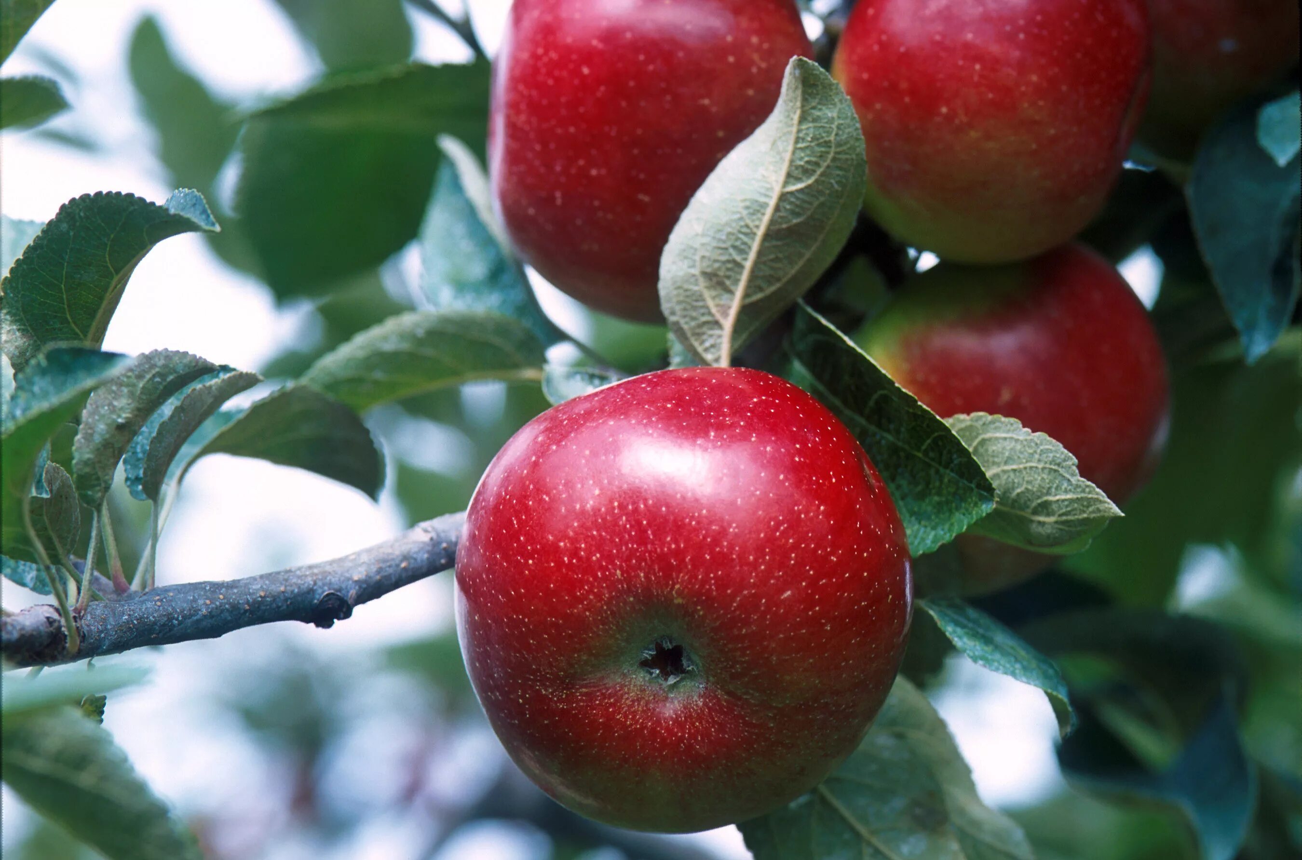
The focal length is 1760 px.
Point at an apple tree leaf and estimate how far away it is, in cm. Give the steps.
Pixel: (766, 219)
Edges: (687, 349), (841, 91)
Span in pixels = sqrt((841 - 687)^2 + (349 - 91)^2) = 300 px
Actual span: about 5.5 cm
Depth = focal length * actual span / span in pixels = 1760 * 5.5 / 300 = 32.3 cm
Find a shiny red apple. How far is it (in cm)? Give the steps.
Pixel: (683, 598)
Edges: (585, 813), (780, 380)
Span in pixels = sqrt((780 - 585)^2 + (813 - 380)^2) = 475 px
Actual span: about 7.7 cm
Depth = focal length * actual span / span in pixels = 1760 * 7.7 / 475 = 28.5 cm
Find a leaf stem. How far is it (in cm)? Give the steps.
Pixel: (88, 565)
Edges: (81, 613), (97, 512)
Span in pixels = sqrt((97 - 81)^2 + (613 - 512)^2) = 102 px
Actual span: about 1.7 cm
Depth = focal length * actual span / span in pixels = 1760 * 1.7 / 102 = 29.3 cm
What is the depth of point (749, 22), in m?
0.344
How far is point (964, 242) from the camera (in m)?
0.354
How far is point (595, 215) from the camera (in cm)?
35.4
